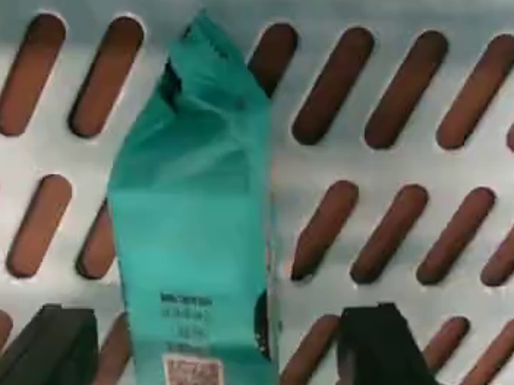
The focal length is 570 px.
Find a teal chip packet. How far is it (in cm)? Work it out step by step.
Position in the image: (189, 176)
Edges: (116, 250), (270, 246)
Span in pixels = sqrt((270 - 116)**2 + (250 - 246)**2) = 154 px
Physical span ~ 3.5 cm
Distance from the camera = focal length * physical span / span in pixels = 570 * 3.5 / 154 = 13.0 cm
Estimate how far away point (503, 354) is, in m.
0.198
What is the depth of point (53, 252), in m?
0.178
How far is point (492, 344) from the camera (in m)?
0.196
